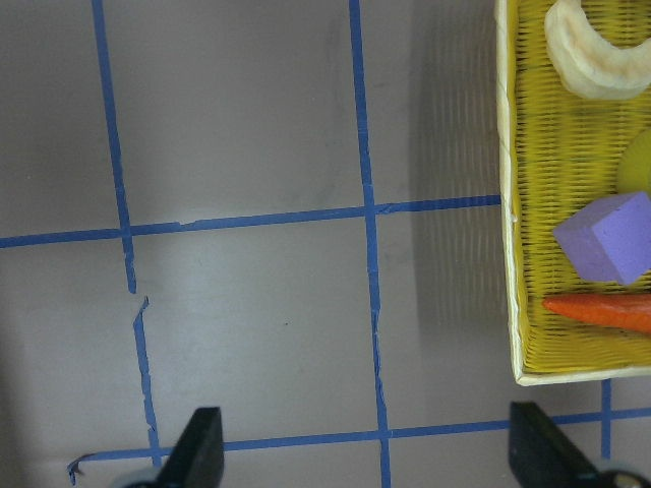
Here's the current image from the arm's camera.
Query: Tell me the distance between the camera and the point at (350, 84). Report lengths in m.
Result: 0.453
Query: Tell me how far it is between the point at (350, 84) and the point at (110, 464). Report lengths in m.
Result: 0.470
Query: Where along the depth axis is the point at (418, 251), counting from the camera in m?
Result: 0.475
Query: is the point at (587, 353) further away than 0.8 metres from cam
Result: No
